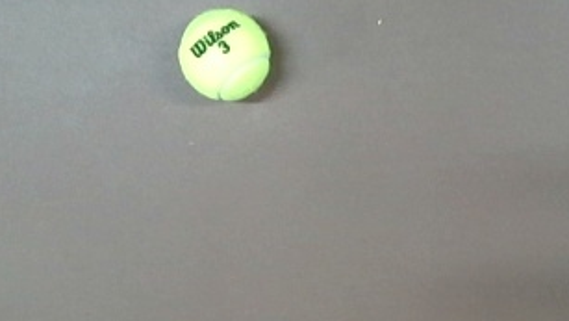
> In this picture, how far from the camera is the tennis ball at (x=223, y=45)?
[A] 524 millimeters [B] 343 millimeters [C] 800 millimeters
A
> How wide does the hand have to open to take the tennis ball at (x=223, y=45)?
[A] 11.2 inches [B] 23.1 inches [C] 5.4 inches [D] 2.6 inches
D
